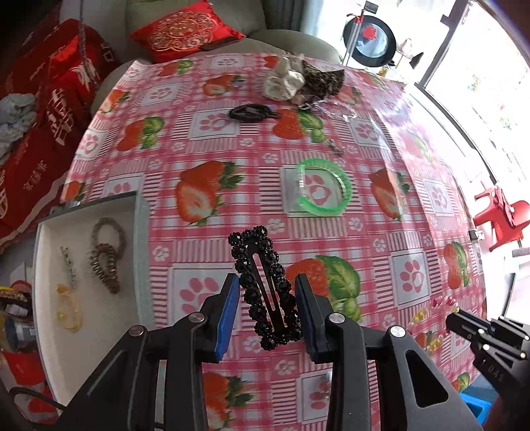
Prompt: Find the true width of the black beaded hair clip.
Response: 3 cm

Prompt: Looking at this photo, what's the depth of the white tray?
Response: 17 cm

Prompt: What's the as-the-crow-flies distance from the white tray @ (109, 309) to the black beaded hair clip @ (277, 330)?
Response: 19 cm

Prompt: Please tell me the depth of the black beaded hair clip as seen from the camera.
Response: 11 cm

